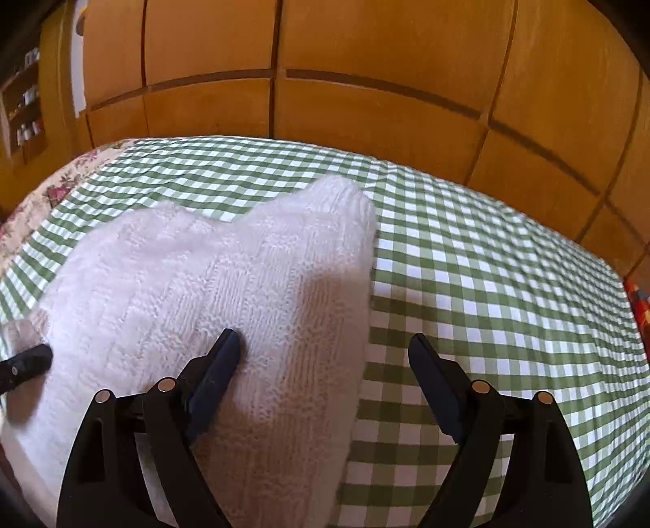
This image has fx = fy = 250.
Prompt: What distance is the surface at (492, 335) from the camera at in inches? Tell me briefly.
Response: 7.3 inches, roughly.

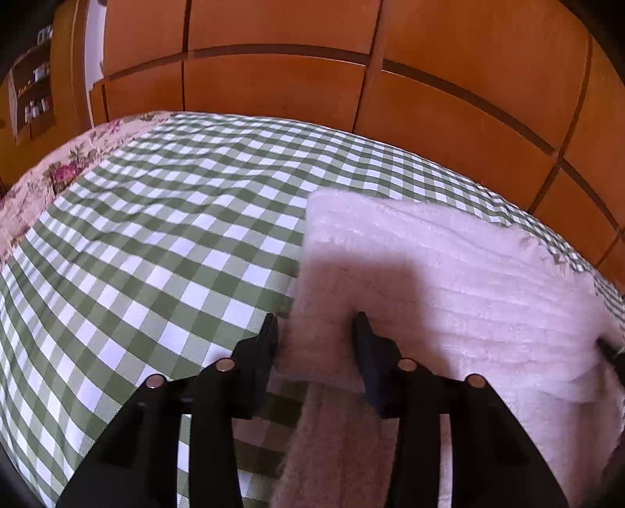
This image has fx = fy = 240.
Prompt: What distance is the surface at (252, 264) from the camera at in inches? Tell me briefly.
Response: 6.1 inches, roughly.

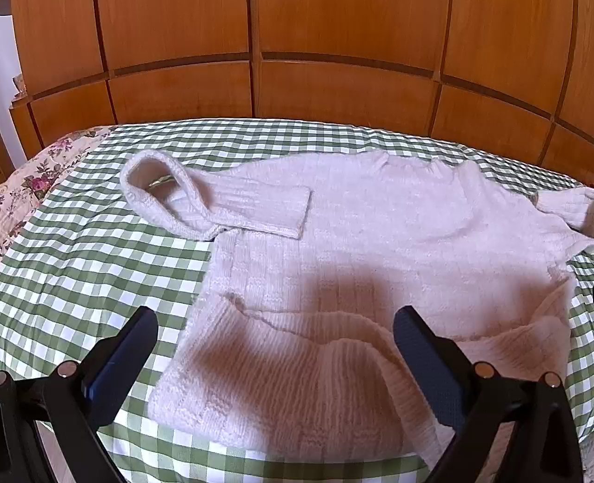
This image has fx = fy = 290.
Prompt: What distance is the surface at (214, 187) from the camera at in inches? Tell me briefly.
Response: 13.9 inches, roughly.

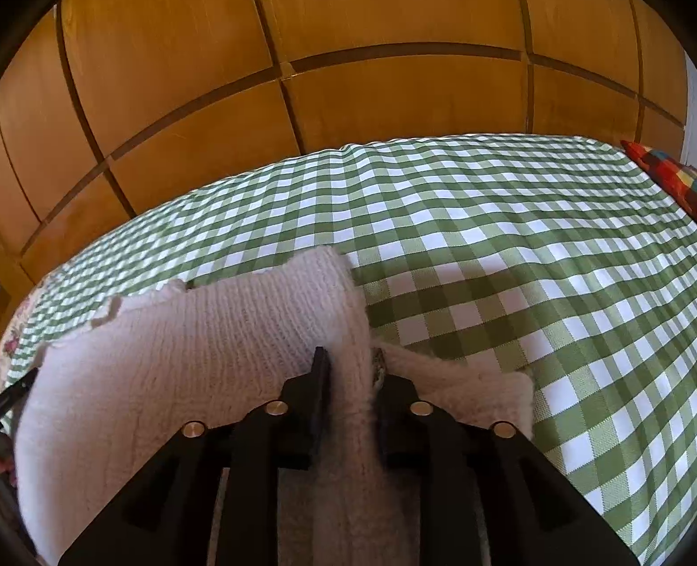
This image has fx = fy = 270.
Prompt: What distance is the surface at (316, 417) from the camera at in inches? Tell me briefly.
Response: 3.0 inches, roughly.

